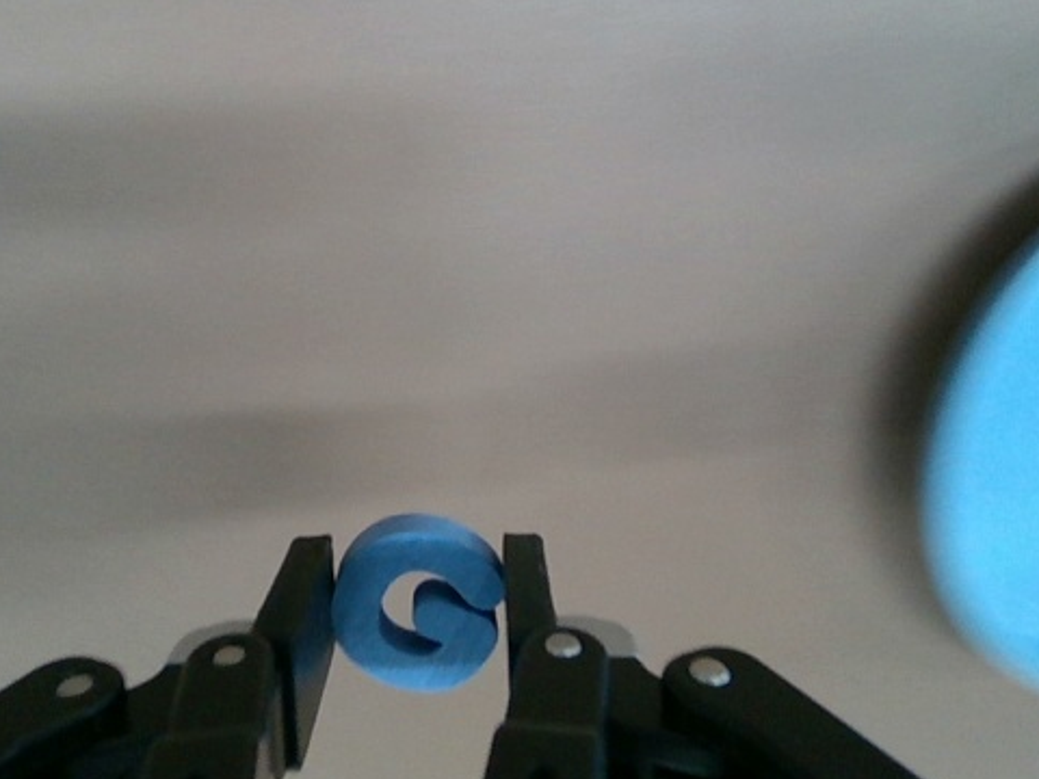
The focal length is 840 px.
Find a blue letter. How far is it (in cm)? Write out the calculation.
Pixel: (416, 602)
Edges: (403, 689), (432, 517)
Apparent size = √((432 - 403)² + (689 - 517)²) = 174 px
True size ≈ 3.3 cm
Distance from the camera = focal length · true size / apparent size = 840 · 3.3 / 174 = 15.9 cm
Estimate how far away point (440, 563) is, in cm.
14.6
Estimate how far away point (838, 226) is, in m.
0.247
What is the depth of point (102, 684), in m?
0.108
